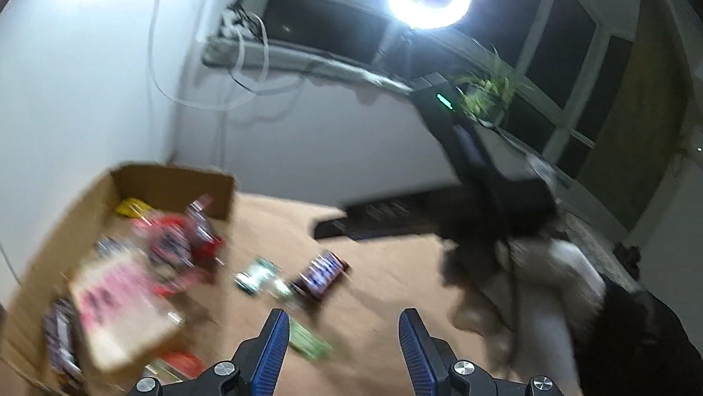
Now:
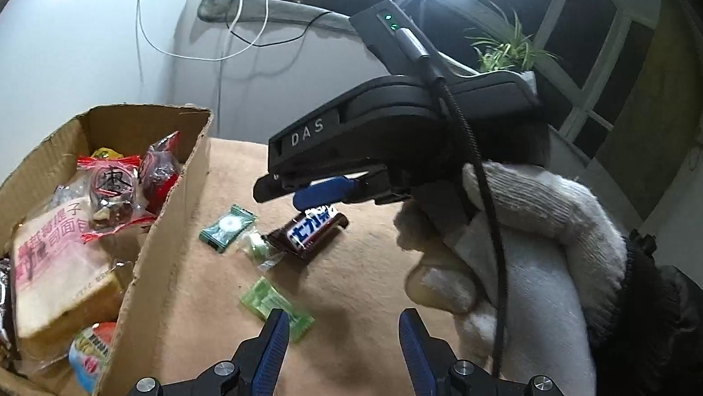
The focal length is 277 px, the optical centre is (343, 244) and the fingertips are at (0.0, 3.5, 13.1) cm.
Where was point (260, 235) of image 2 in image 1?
[283, 282]
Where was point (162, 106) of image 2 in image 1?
[191, 170]
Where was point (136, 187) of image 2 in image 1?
[185, 246]
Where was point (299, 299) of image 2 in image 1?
[318, 331]
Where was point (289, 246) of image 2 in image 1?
[308, 290]
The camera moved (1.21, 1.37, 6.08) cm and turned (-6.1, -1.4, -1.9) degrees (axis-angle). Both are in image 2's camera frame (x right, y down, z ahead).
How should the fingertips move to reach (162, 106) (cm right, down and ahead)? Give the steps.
Match in image 1: (191, 170)
Lens distortion: too large to triangulate
Estimated depth ≈ 20.0 cm
Right of the camera ≈ -17.5 cm
Down from the camera ≈ -13.2 cm
From the fingertips = (right, down, depth) - fingertips = (-17.5, -13.2, 20.0) - (0.0, 3.5, 13.1) = (-17.5, -16.7, 6.9) cm
Would closing now pinch that exact spot? no
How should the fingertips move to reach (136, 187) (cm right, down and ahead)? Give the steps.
Match in image 1: (185, 246)
Lens distortion: too large to triangulate
Estimated depth ≈ 14.4 cm
Right of the camera ≈ -13.9 cm
Down from the camera ≈ -3.8 cm
From the fingertips = (right, down, depth) - fingertips = (-13.9, -3.8, 14.4) - (0.0, 3.5, 13.1) = (-13.9, -7.3, 1.3) cm
Would closing now pinch that exact spot? no
